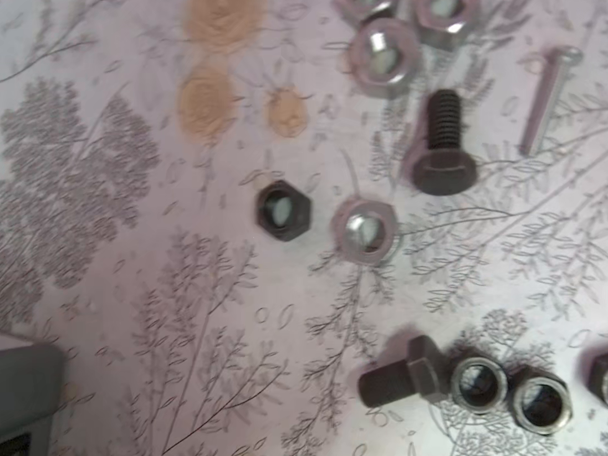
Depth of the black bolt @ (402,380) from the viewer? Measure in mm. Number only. 132
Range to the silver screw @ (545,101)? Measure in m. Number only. 0.133
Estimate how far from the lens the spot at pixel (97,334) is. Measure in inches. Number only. 7.7
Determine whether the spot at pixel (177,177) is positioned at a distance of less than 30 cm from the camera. yes
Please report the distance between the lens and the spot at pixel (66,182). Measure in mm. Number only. 206
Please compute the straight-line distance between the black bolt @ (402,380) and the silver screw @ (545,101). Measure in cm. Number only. 11.4
